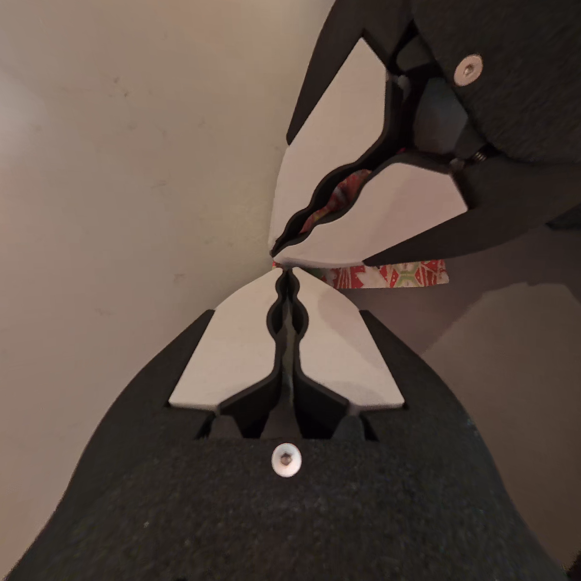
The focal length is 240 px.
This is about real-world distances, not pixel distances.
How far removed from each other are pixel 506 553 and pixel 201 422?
2.35 inches

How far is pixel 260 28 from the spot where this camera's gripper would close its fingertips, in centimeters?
16.4

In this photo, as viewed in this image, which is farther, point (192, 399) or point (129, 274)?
point (129, 274)

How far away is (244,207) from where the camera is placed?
0.488 feet

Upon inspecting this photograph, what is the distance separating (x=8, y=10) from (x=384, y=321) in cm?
30.2

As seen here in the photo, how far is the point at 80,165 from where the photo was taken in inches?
5.73

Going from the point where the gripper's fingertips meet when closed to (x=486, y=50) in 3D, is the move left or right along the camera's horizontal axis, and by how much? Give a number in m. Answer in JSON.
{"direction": "right", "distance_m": 0.049}

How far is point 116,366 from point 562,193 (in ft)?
0.64

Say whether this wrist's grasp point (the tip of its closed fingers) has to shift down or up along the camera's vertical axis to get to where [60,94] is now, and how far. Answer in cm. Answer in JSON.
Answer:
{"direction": "up", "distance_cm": 11.0}

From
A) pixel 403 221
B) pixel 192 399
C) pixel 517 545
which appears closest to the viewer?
pixel 517 545

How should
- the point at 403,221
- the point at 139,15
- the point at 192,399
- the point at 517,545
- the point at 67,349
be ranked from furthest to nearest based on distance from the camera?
1. the point at 139,15
2. the point at 67,349
3. the point at 403,221
4. the point at 192,399
5. the point at 517,545

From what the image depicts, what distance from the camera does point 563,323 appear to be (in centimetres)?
15.1

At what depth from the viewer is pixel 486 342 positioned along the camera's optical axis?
0.15 metres

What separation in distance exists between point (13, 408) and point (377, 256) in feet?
0.67

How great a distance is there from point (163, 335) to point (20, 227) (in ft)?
0.34

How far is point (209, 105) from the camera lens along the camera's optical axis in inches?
6.04

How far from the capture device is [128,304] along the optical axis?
14.0 cm

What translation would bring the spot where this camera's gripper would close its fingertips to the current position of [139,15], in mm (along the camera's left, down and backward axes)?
(95, -167, -13)

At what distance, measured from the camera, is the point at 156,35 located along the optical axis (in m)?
0.16

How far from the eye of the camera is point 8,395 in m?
0.13

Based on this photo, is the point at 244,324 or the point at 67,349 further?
the point at 67,349

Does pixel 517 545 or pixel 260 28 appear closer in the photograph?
pixel 517 545

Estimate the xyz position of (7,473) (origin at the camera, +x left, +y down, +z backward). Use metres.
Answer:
(0.149, 0.096, -0.128)

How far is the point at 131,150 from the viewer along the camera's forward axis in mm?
148

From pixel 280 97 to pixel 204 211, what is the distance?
3.52 inches

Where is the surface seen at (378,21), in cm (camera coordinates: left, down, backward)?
(-2.6, -7.9, -7.1)

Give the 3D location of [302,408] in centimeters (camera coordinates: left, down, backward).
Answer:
(-0.4, 3.6, -7.5)
